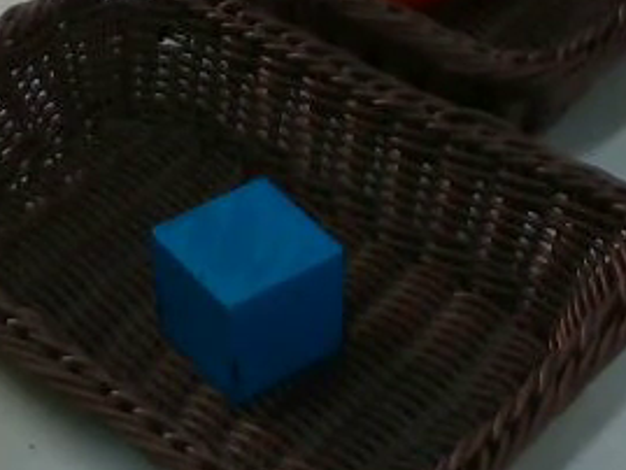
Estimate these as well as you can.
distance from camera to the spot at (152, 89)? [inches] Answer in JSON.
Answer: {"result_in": 24.6}
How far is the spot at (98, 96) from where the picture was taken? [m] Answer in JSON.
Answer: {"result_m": 0.620}
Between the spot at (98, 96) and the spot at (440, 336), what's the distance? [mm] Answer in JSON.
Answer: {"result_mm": 195}
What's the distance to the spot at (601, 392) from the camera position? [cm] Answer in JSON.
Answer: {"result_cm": 52.3}
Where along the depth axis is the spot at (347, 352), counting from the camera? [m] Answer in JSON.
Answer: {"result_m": 0.521}
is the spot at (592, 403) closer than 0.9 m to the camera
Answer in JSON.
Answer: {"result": true}
